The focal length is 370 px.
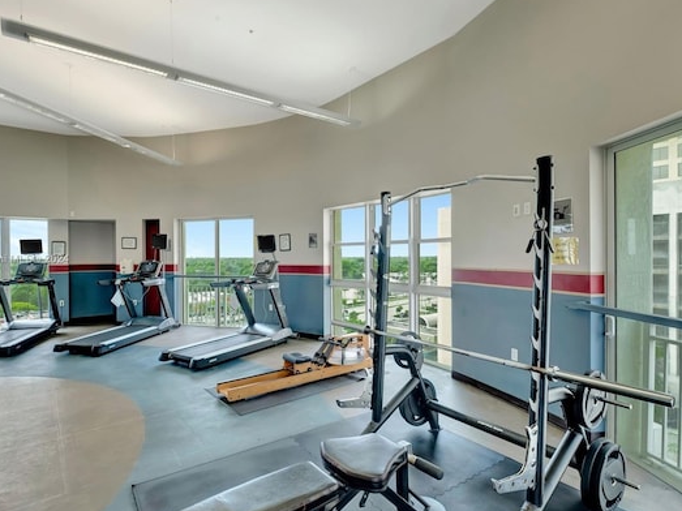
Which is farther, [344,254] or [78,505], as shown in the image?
[344,254]

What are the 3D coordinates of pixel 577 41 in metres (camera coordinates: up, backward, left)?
(1.80, -3.25, -1.97)

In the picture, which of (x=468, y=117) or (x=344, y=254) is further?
(x=344, y=254)

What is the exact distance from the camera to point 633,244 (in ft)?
10.1

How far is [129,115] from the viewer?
689 centimetres

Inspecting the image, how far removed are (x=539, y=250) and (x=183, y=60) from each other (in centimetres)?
516

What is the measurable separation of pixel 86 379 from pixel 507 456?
16.2 feet

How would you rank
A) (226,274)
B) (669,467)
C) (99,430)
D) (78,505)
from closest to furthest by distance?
(78,505), (669,467), (99,430), (226,274)

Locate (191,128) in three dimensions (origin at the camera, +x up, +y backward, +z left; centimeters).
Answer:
(272, -774, 323)

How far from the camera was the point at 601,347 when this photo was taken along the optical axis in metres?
3.22

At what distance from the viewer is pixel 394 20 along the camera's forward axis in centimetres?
434

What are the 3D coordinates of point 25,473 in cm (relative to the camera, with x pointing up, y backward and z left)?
(-163, -260, 236)

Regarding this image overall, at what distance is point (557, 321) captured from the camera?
11.4 feet

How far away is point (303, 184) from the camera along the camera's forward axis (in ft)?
22.5

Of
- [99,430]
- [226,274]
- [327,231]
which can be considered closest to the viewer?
[99,430]

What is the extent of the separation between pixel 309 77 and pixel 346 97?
0.88 m

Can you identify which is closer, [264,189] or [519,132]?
[519,132]

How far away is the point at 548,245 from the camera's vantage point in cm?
209

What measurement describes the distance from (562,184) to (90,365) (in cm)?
640

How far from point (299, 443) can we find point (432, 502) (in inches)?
48.3

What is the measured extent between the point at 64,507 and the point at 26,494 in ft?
1.23

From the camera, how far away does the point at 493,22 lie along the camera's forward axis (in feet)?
13.4

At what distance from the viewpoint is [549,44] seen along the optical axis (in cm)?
351
